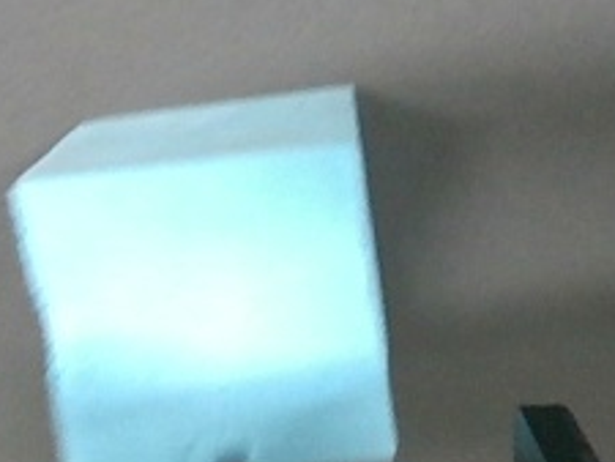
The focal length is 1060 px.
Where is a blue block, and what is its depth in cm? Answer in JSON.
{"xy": [198, 255], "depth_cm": 18.8}
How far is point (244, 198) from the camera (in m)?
0.187
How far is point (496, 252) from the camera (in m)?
0.239
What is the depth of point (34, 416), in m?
0.250
